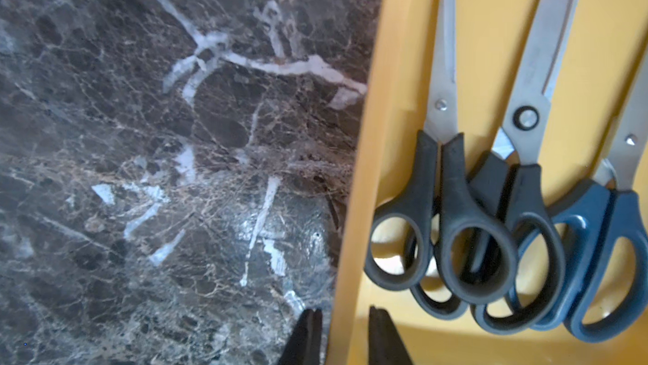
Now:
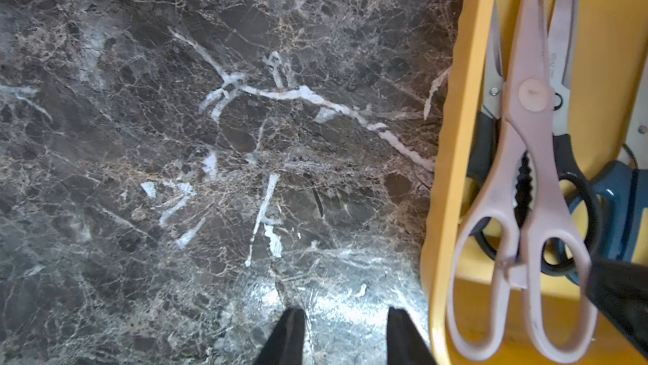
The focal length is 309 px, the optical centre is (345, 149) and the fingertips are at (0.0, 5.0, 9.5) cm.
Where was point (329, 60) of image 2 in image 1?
[352, 18]
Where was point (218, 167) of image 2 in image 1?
[197, 167]
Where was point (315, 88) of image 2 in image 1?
[332, 59]
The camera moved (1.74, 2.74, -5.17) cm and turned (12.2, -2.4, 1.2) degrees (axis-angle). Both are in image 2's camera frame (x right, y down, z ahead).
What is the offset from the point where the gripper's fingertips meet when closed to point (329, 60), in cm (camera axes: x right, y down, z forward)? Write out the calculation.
In image 1: (352, 18)
Lens distortion: small
Without the rotation = (352, 18) rotated by (-12.2, 2.4, -1.2) degrees = (362, 90)
Disparity in x = 362 - 329 = 33 px
Pixels from centre = 362 - 345 = 17 px
Depth = (focal length * move right - pixels from centre * move ahead) / disparity = (309 * 1.74 - 17 * (-5.17)) / 33 = (537.66 - (-87.89)) / 33 = 625.55 / 33 = 19.0 cm
Right of the camera: about -1.0 cm
Down from the camera: about -5.1 cm
Offset = (right, down, depth) - fingertips = (-1.0, -5.1, 19.0) - (0.0, 5.0, 9.5) = (-1.0, -10.1, 9.5) cm
Between the fingers? no
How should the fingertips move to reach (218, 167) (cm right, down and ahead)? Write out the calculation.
In image 1: (197, 167)
Lens distortion: small
Without the rotation = (197, 167) rotated by (-12.2, 2.4, -1.2) degrees = (209, 237)
Disparity in y = 237 - 167 = 70 px
Pixels from centre = 237 - 149 = 88 px
Depth = (focal length * move down - pixels from centre * move ahead) / disparity = (309 * 2.74 - 88 * (-5.17)) / 70 = (846.66 - (-454.96)) / 70 = 1301.62 / 70 = 18.6 cm
Right of the camera = (x - centre x) * depth / focal length = (218 - 345) * 18.6 / 309 = -7.6 cm
Down from the camera = (y - centre y) * depth / focal length = (167 - 149) * 18.6 / 309 = 1.1 cm
Offset = (right, down, depth) - fingertips = (-7.6, 1.1, 18.6) - (0.0, 5.0, 9.5) = (-7.6, -3.9, 9.1) cm
Between the fingers? no
